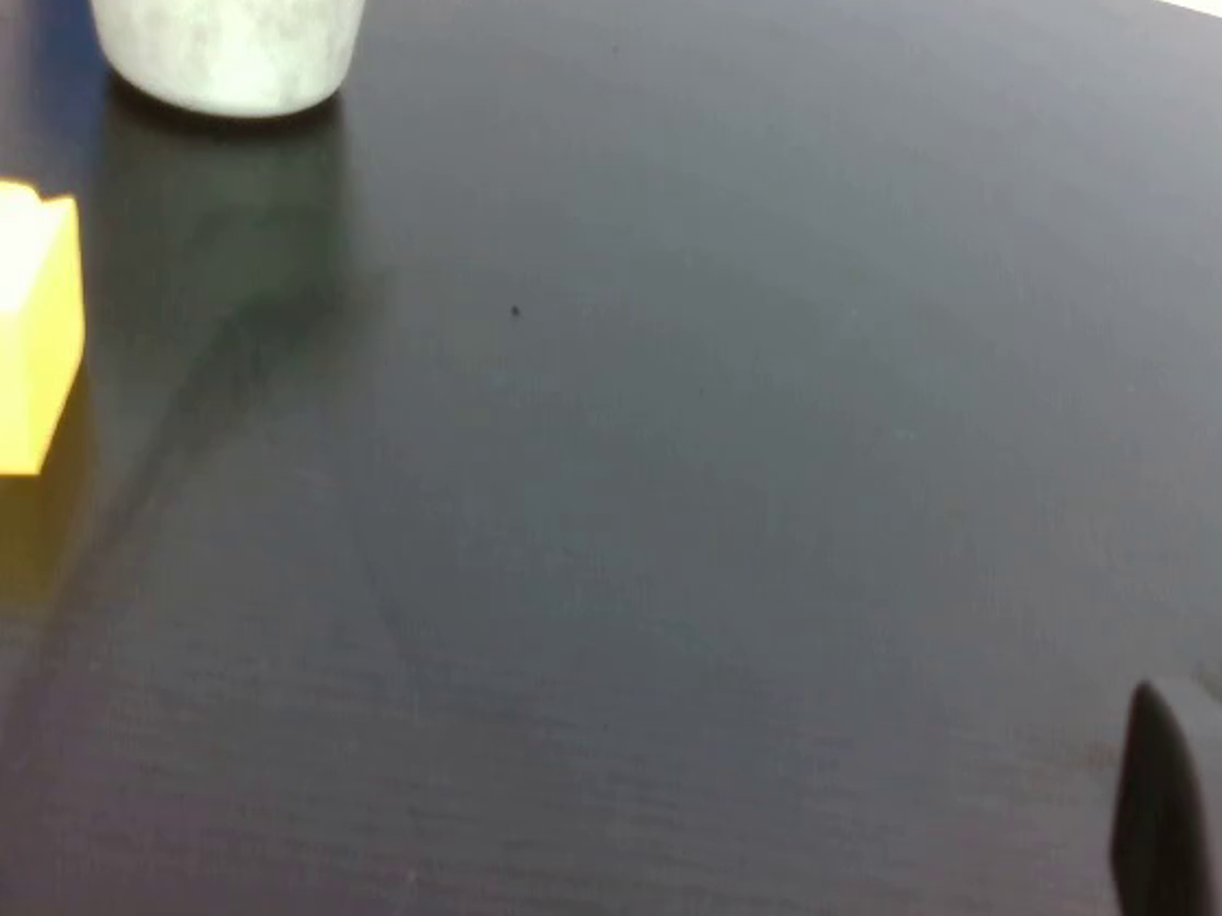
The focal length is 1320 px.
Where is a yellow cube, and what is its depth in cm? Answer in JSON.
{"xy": [40, 261], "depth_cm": 23.0}
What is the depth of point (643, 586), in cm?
26.1
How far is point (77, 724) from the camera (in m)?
0.207
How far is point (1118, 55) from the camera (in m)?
0.539
